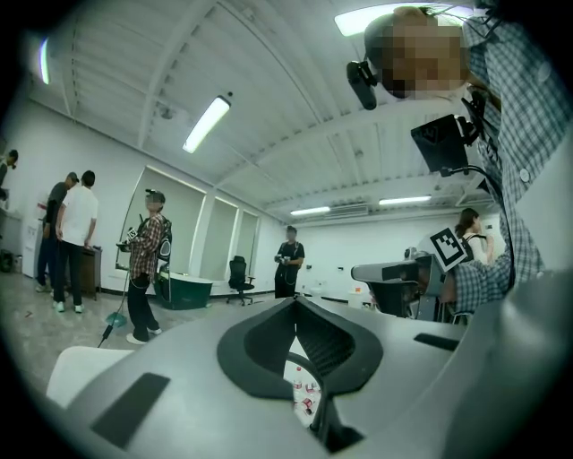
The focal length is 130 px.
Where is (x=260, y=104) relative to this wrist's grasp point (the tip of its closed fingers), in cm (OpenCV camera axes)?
(-38.2, -168.0, 127.9)

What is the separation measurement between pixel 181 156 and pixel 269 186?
7.068 ft

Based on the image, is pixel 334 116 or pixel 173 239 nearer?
pixel 334 116

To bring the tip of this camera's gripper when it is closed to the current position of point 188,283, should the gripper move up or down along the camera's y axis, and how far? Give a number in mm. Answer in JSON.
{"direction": "down", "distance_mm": 933}

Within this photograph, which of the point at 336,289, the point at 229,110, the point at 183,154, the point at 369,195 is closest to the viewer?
the point at 229,110

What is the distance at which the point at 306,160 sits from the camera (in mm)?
2387

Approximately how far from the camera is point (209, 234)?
10.262ft

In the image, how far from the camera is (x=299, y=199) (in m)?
3.672

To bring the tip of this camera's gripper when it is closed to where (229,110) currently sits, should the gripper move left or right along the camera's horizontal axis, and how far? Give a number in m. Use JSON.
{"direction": "left", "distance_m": 0.832}

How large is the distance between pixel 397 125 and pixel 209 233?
169.32 inches

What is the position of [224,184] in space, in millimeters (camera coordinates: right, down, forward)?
(-1651, -1126, 3190)

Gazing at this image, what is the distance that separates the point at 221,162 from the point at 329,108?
227.7cm

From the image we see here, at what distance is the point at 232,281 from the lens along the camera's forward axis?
3058mm

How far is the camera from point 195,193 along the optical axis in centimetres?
290.3

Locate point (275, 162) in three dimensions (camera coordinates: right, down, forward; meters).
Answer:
(-0.261, -1.288, 2.501)

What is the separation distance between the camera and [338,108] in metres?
1.357

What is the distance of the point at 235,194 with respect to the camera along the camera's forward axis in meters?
3.493

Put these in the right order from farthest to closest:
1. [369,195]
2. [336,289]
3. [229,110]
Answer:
1. [336,289]
2. [369,195]
3. [229,110]

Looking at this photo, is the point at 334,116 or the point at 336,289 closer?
the point at 334,116

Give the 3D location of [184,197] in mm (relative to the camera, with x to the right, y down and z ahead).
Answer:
(-2433, -712, 2678)

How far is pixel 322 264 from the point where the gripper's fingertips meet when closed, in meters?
4.615

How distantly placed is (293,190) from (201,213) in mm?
2375

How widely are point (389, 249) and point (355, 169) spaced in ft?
8.593

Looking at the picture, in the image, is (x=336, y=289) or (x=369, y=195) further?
(x=336, y=289)

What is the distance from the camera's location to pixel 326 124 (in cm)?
154.8

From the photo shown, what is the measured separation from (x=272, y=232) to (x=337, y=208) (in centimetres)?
238.3

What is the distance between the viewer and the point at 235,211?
12.491 ft
